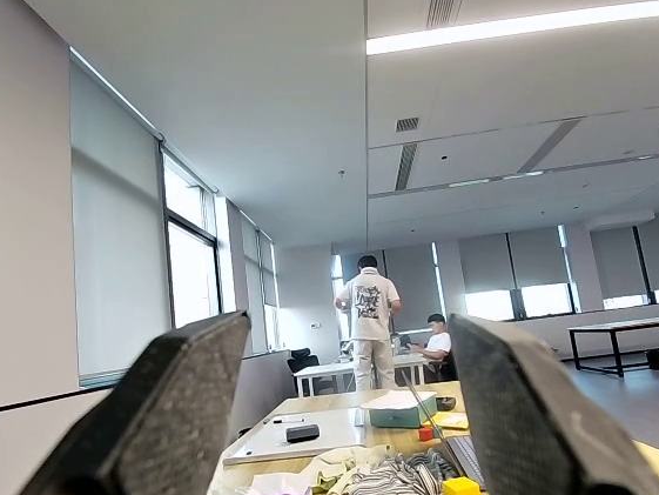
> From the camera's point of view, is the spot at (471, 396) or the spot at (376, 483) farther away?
the spot at (376, 483)
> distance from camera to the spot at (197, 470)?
67 mm
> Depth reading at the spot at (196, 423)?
68 mm
